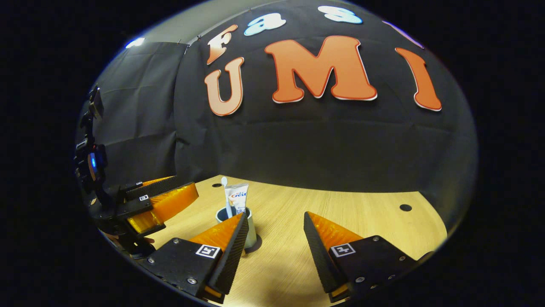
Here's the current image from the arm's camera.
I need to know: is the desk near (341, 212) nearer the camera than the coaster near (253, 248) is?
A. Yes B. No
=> B.
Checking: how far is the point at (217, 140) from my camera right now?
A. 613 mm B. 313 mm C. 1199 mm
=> A.
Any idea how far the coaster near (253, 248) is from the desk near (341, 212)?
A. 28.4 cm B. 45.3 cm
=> A.
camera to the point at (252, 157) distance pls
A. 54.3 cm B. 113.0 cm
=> A.
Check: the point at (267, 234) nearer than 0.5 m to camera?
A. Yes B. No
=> A.
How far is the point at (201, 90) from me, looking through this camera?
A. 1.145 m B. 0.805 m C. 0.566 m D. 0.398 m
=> C.
